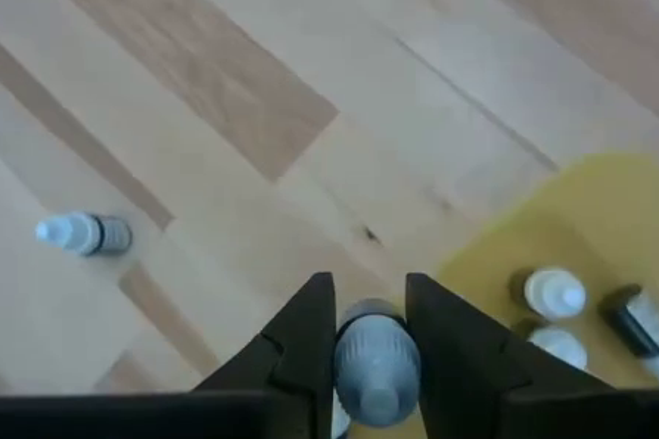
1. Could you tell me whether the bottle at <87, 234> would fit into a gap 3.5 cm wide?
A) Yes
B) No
A
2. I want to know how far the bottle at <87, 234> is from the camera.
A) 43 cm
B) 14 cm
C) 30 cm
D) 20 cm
D
